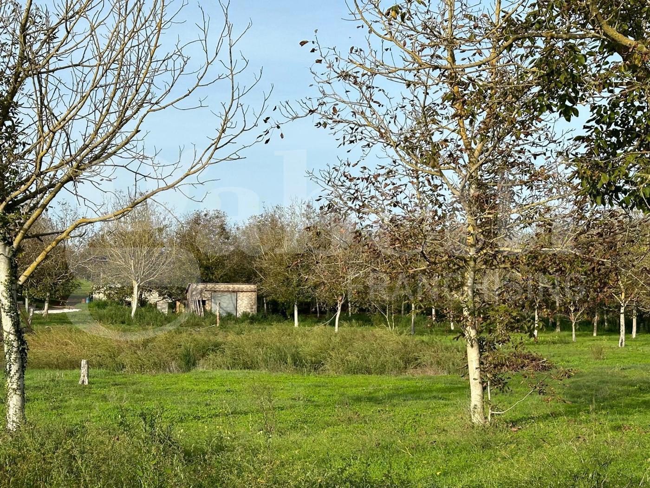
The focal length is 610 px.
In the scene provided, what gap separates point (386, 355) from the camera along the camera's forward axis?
19656 millimetres

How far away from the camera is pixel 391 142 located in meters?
8.98

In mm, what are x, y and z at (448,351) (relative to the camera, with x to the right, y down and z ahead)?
(4243, 3685, 20828)

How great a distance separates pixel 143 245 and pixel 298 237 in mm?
11056

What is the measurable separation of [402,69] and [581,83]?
1962mm

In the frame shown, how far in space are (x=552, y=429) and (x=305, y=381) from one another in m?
8.04

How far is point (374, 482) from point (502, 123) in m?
4.75

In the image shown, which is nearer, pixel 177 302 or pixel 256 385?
pixel 256 385

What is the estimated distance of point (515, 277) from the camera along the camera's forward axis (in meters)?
9.24

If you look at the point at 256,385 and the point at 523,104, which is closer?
the point at 523,104

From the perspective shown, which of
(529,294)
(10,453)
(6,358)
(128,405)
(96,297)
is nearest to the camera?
(10,453)

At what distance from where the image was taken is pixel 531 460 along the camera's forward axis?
6727 mm

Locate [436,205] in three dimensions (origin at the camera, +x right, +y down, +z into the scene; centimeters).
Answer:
(167, -58, 906)

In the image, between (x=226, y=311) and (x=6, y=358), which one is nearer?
(x=6, y=358)

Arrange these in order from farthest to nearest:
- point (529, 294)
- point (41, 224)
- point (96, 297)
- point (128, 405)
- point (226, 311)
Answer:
1. point (96, 297)
2. point (226, 311)
3. point (41, 224)
4. point (128, 405)
5. point (529, 294)

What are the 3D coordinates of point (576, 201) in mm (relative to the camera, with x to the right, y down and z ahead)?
(3411, -583, 8242)

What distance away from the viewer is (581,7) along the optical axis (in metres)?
5.62

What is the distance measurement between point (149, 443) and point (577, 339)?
32.6 metres

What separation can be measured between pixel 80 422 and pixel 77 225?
119 inches

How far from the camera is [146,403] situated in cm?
1228

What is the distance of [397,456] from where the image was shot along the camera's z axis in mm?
7781

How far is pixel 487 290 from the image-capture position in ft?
30.7

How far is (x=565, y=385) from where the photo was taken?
14945 millimetres
